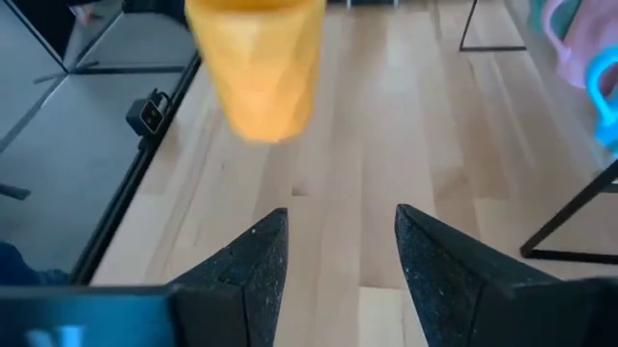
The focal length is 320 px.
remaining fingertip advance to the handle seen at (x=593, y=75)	5.1 inches
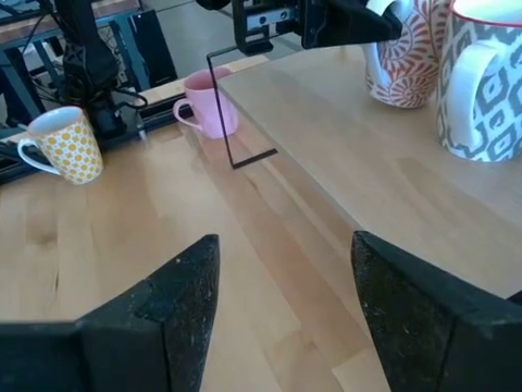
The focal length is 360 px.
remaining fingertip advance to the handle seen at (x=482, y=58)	5.5 inches
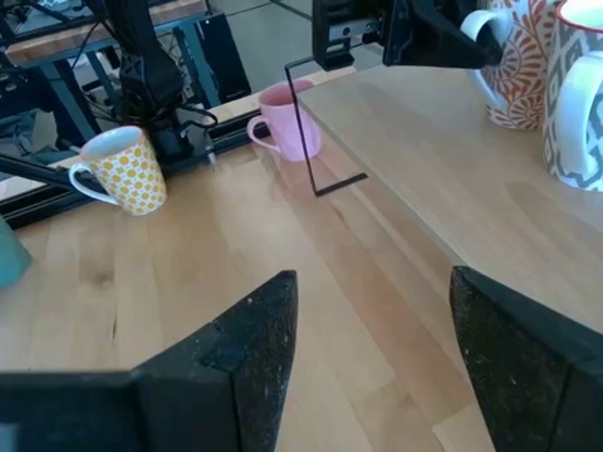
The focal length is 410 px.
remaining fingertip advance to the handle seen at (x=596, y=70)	5.5 inches
